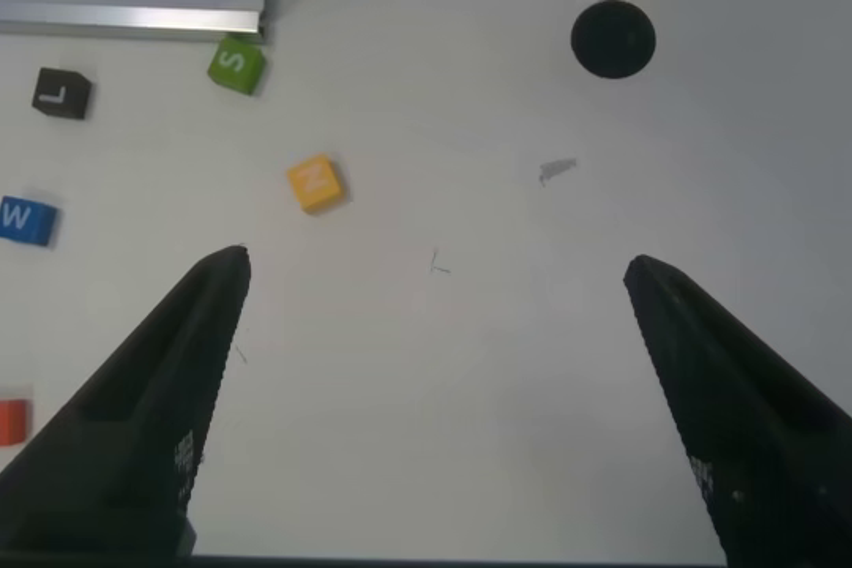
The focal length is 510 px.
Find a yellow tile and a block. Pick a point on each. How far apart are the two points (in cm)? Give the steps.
Yellow tile: pixel (311, 175), depth ≈ 34.2 cm
Block: pixel (24, 226), depth ≈ 34.8 cm
Difference in the image plane ≈ 20.1 cm
Depth difference = 34.8 - 34.2 = 0.6 cm
Straight-line distance = √(difference in the image plane² + depth difference²) = √(20.1² + 0.6²) = 20.1 cm
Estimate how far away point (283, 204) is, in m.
0.357
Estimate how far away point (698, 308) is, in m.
0.096
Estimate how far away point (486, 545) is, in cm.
32.9
